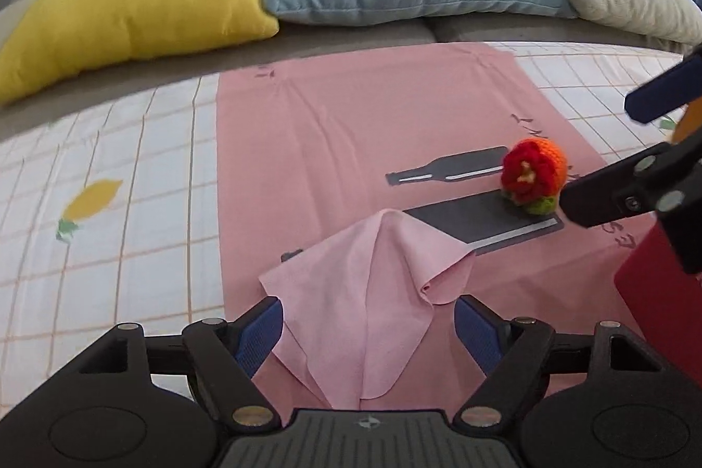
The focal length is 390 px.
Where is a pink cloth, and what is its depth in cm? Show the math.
Location: (359, 296)
Endpoints: (301, 253), (420, 342)
Span in pixels = √((420 - 301)² + (342 - 253)²) = 149 px
True span ≈ 7.8 cm
Distance = focal length · true span / span in pixels = 390 · 7.8 / 149 = 20.4 cm
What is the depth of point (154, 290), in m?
0.195
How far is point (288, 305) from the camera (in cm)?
18.7
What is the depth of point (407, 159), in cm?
26.7
